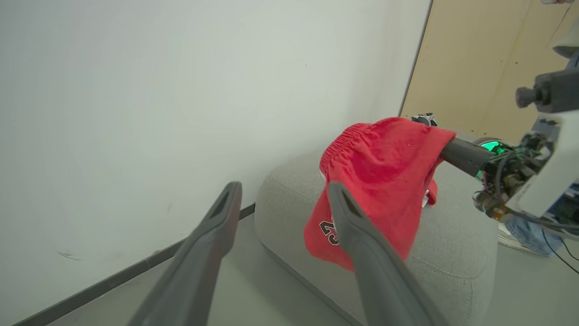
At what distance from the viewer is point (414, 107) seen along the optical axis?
195.5 centimetres

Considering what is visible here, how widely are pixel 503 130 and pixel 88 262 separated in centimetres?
247.7

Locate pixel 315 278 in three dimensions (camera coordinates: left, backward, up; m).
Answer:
(-0.064, -0.560, -0.304)

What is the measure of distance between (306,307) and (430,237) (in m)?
0.420

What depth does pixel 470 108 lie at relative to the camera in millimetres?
1711

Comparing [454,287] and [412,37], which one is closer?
[454,287]

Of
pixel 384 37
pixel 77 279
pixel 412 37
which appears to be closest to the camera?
pixel 77 279

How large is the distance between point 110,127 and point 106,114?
3.0 centimetres

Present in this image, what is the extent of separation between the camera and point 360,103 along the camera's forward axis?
142.9 centimetres

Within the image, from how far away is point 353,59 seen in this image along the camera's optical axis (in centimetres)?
117.3

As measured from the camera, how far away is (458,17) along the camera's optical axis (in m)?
1.548

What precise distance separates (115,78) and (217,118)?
0.288 metres

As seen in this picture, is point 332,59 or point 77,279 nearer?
point 77,279

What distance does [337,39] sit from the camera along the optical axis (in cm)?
101.3

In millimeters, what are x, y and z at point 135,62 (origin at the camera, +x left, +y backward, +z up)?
(365, -506, 228)

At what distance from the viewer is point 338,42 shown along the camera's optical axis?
102.6 centimetres

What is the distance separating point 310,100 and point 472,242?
79.6 centimetres

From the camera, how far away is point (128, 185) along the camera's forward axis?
23.18 inches

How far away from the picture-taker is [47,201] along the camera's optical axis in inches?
18.42

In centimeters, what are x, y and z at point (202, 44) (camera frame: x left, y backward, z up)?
(24.1, -60.0, 31.6)

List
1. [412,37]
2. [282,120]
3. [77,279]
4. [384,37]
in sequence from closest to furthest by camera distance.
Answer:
[77,279] → [282,120] → [384,37] → [412,37]

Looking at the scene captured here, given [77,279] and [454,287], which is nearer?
[454,287]

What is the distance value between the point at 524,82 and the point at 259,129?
1.901 metres
